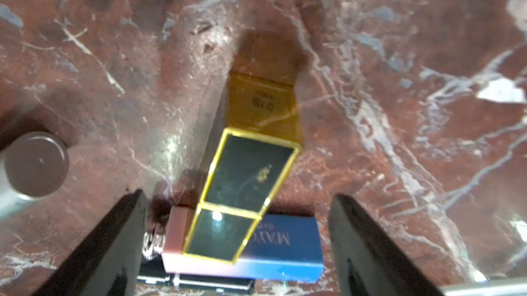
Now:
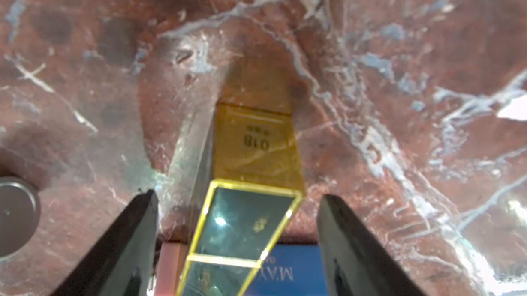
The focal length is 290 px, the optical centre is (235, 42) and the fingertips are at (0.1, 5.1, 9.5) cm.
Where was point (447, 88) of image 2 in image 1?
[431, 68]
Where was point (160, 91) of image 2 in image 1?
[182, 58]
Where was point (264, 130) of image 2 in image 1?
[270, 95]
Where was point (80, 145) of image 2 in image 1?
[108, 105]
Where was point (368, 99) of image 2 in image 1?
[361, 75]
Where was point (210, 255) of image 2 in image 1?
[218, 204]
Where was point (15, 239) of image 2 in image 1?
[48, 184]
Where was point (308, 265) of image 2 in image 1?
[304, 233]
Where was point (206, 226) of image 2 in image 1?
[215, 175]
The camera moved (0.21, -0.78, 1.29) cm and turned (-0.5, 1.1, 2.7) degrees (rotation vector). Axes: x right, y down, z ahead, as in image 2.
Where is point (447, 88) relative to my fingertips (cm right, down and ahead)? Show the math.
Match in image 1: (431, 68)
Lens distortion: small
Corrected for the turn = (431, 68) rotated by (0.5, -1.1, -2.7) degrees = (424, 56)
Disparity in y = 56 − 88 = -32 px
Pixels from centre = 56 − 42 = 14 px
Depth = (focal length × move down − pixels from centre × move ahead) / disparity = (290 × (-0.78) − 14 × 1.29) / (-32) = (-226.2 − 18.06) / (-32) = -244.26 / (-32) = 7.6 cm
Right of the camera = (x − centre x) × depth / focal length = (447 − 235) × 7.6 / 290 = 5.6 cm
Down from the camera = (y − centre y) × depth / focal length = (88 − 42) × 7.6 / 290 = 1.2 cm
Offset = (right, down, depth) − fingertips = (5.6, 1.2, 7.6) − (0.1, 5.1, 9.5) = (5.5, -3.9, -1.9) cm
Would the fingertips close on that exact spot? no
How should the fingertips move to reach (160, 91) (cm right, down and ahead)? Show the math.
Match in image 1: (182, 58)
Lens distortion: small
Corrected for the turn = (182, 58) rotated by (0.5, -1.1, -2.7) degrees = (177, 58)
Disparity in y = 58 − 91 = -33 px
Pixels from centre = 58 − 42 = 16 px
Depth = (focal length × move down − pixels from centre × move ahead) / disparity = (290 × (-0.78) − 16 × 1.29) / (-33) = (-226.2 − 20.64) / (-33) = -246.84 / (-33) = 7.5 cm
Right of the camera = (x − centre x) × depth / focal length = (160 − 235) × 7.5 / 290 = -1.9 cm
Down from the camera = (y − centre y) × depth / focal length = (91 − 42) × 7.5 / 290 = 1.3 cm
Offset = (right, down, depth) − fingertips = (-1.9, 1.3, 7.5) − (0.1, 5.1, 9.5) = (-2.0, -3.8, -2.0) cm
Would the fingertips close on that exact spot? no
